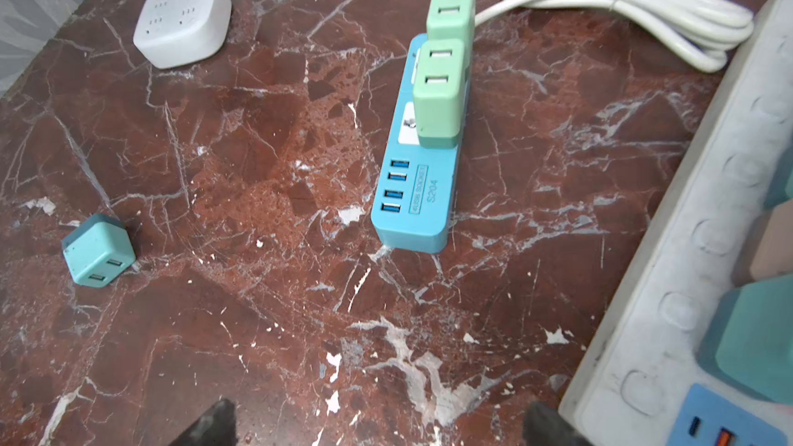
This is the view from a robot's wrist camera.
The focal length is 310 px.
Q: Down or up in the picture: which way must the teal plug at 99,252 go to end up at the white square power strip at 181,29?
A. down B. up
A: B
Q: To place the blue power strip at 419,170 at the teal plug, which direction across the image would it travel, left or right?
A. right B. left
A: B
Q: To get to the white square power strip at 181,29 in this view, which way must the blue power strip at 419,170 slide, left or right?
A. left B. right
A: A
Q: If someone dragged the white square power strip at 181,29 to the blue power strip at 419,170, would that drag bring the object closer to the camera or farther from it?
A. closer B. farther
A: A
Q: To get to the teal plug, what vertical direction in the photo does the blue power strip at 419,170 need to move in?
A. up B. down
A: B
